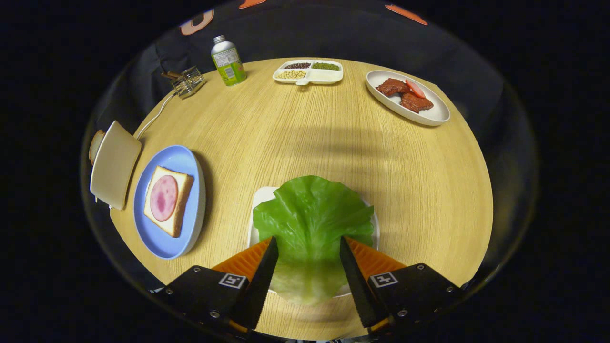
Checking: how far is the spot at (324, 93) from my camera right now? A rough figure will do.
Around 26 centimeters.
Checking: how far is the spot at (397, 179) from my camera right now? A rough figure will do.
Around 18 centimeters.
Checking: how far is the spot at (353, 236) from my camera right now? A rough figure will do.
Around 14 centimeters.
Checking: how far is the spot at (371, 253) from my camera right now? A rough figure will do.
Around 10 centimeters.
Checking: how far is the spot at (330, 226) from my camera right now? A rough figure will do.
Around 14 centimeters.
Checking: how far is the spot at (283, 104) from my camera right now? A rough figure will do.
Around 25 centimeters.
